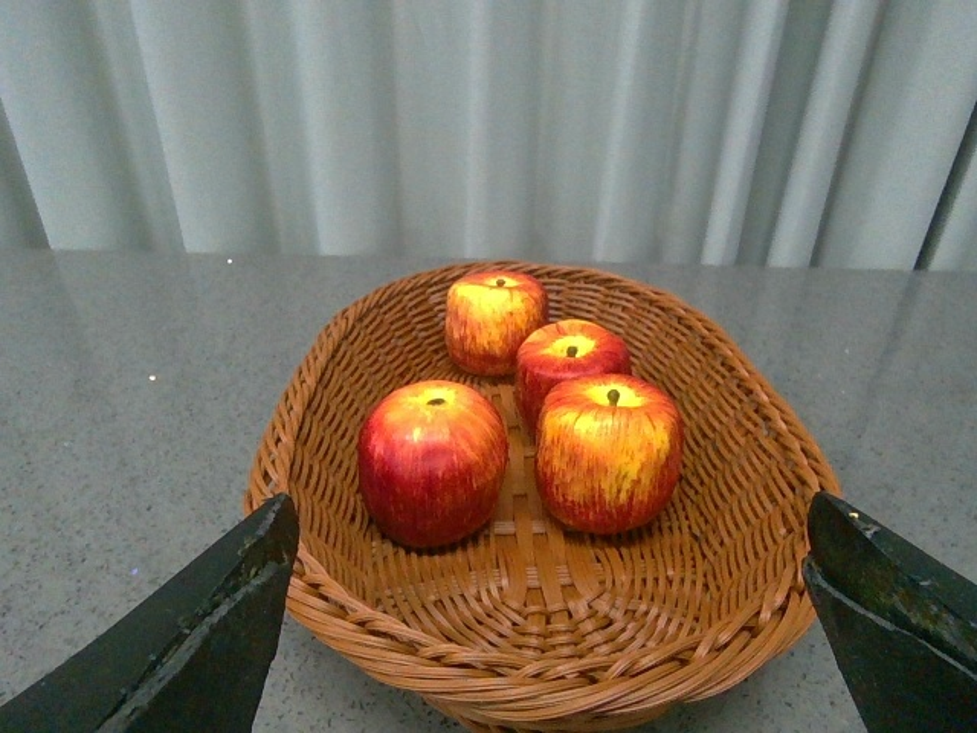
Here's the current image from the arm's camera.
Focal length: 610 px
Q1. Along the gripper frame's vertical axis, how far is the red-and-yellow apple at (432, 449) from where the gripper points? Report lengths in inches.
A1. down 3 in

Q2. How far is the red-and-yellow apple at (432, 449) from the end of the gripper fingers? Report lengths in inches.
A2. ~6 in

